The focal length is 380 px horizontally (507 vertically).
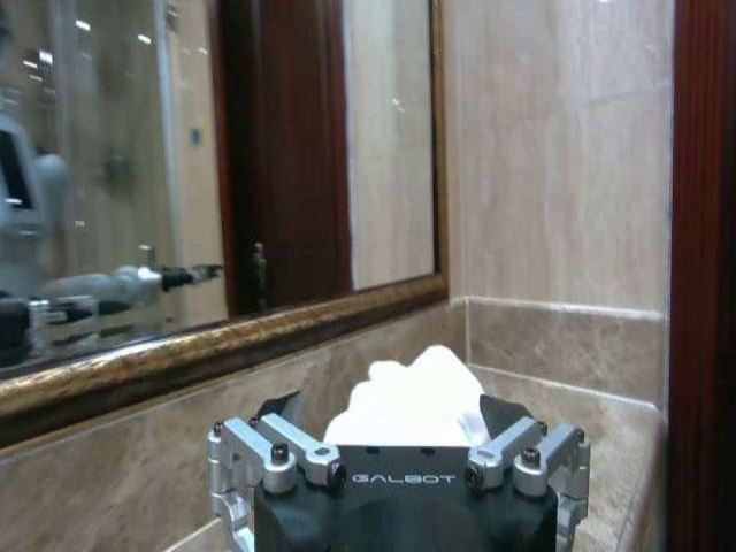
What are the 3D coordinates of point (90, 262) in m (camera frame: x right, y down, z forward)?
(-1.516, -0.057, 1.999)

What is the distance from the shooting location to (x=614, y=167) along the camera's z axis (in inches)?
26.18

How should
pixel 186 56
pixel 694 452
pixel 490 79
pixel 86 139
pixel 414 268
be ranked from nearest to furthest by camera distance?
pixel 694 452
pixel 490 79
pixel 414 268
pixel 86 139
pixel 186 56

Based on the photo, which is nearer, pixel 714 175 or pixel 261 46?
pixel 714 175

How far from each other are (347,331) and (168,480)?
274mm

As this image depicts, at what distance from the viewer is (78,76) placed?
144.7cm

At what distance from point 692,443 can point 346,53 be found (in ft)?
3.257

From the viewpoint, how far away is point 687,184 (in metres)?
0.583

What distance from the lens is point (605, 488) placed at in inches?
18.03

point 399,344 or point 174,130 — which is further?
point 174,130

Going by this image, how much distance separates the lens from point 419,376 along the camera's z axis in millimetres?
500

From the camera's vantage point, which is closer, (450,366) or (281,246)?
(450,366)

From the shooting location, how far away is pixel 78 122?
1.308 metres

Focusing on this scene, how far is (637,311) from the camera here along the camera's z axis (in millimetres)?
645

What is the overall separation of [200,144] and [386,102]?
3.205 ft

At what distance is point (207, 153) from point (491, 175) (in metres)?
1.224

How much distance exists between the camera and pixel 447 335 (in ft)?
2.588

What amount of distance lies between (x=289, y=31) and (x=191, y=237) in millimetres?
806

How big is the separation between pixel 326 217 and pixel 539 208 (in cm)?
69.4

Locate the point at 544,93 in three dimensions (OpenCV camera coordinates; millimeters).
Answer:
(334, -270, 737)

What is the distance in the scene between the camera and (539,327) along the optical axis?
0.748m

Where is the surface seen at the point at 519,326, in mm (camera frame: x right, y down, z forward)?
(300, 75, 776)

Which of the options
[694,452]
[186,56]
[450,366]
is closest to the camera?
[450,366]
